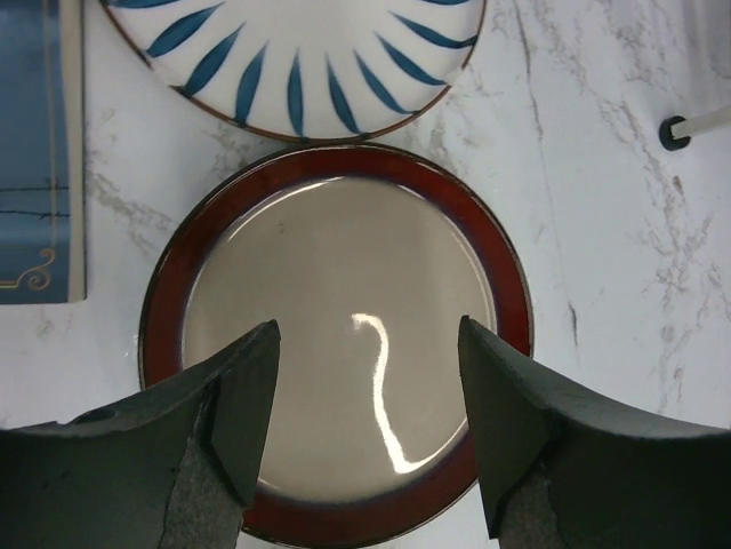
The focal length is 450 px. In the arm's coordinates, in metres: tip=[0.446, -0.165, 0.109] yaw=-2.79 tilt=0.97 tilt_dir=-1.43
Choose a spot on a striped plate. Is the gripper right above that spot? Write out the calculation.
Striped plate: pixel (290, 69)
Spot straight below the gripper: (320, 322)
Error right in the picture ≈ -0.017 m
Error up in the picture ≈ 0.128 m
Picture right, in the arm's axes = (cos(yaw), sin(yaw)) = (cos(-2.79), sin(-2.79)) = (-0.939, -0.344)
Picture up, in the arm's axes = (-sin(yaw), cos(yaw)) = (0.344, -0.939)
Move = error right × picture right + error up × picture up = -0.017 × (-0.939, -0.344) + 0.128 × (0.344, -0.939) = (0.060, -0.114) m
Target = tip + move = (0.446, -0.165) + (0.060, -0.114) = (0.506, -0.279) m
Distance to move = √(0.060² + (-0.114)²) = 0.129 m
Lined up (within 0.02 m)? 0.129 ≥ 0.02, so no
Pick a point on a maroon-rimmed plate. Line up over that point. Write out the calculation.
Maroon-rimmed plate: pixel (359, 245)
Spot straight below the gripper: (320, 322)
Error right in the picture ≈ 0.020 m
Error up in the picture ≈ 0.040 m
Picture right, in the arm's axes = (cos(yaw), sin(yaw)) = (cos(-2.79), sin(-2.79)) = (-0.939, -0.344)
Picture up, in the arm's axes = (-sin(yaw), cos(yaw)) = (0.344, -0.939)
Move = error right × picture right + error up × picture up = 0.020 × (-0.939, -0.344) + 0.040 × (0.344, -0.939) = (-0.005, -0.044) m
Target = tip + move = (0.446, -0.165) + (-0.005, -0.044) = (0.441, -0.209) m
Distance to move = √((-0.005)² + (-0.044)²) = 0.044 m
Lined up before moving (within 0.02 m)? 0.044 ≥ 0.02, so no
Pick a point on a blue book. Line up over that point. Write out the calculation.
Blue book: pixel (41, 62)
Spot straight below the gripper: (320, 322)
Error right in the picture ≈ -0.121 m
Error up in the picture ≈ 0.108 m
Picture right, in the arm's axes = (cos(yaw), sin(yaw)) = (cos(-2.79), sin(-2.79)) = (-0.939, -0.344)
Picture up, in the arm's axes = (-sin(yaw), cos(yaw)) = (0.344, -0.939)
Move = error right × picture right + error up × picture up = -0.121 × (-0.939, -0.344) + 0.108 × (0.344, -0.939) = (0.151, -0.060) m
Target = tip + move = (0.446, -0.165) + (0.151, -0.060) = (0.597, -0.225) m
Distance to move = √(0.151² + (-0.060)²) = 0.162 m
Lined up before moving (within 0.02 m)? 0.162 ≥ 0.02, so no
